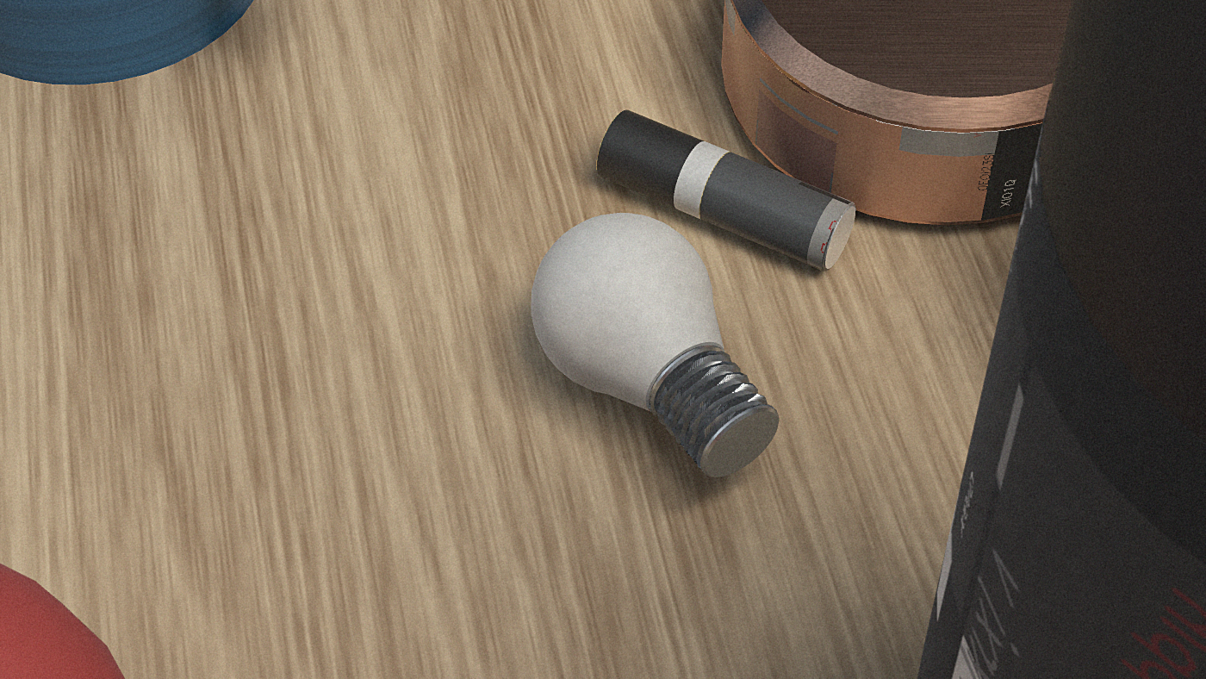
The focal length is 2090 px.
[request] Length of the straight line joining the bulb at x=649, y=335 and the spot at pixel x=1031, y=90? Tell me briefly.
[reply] Best guess: 8.7 centimeters.
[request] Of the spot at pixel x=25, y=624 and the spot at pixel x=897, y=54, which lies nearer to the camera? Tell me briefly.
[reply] The spot at pixel x=25, y=624.
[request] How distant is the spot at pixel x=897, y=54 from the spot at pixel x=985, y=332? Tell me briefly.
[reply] roughly 5.5 centimeters
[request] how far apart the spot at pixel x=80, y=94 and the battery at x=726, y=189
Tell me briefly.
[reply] About 13.8 centimeters, straight-line.
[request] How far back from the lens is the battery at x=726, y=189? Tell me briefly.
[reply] Somewhere near 39.9 centimeters.
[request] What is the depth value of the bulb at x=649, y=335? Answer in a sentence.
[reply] It's about 36.1 centimeters away.
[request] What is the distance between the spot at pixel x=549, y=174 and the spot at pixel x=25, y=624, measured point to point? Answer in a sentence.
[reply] The distance is about 16.7 centimeters.
